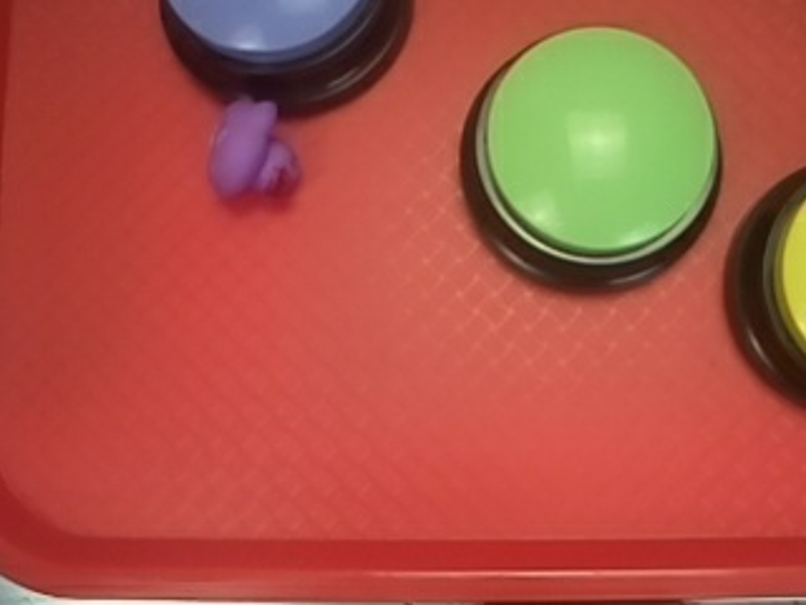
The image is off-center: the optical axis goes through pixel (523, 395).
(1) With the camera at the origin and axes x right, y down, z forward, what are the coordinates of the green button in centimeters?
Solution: (2.3, -7.7, 25.4)
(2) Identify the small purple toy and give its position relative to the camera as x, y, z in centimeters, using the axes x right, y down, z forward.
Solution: (-8.5, -7.7, 26.0)
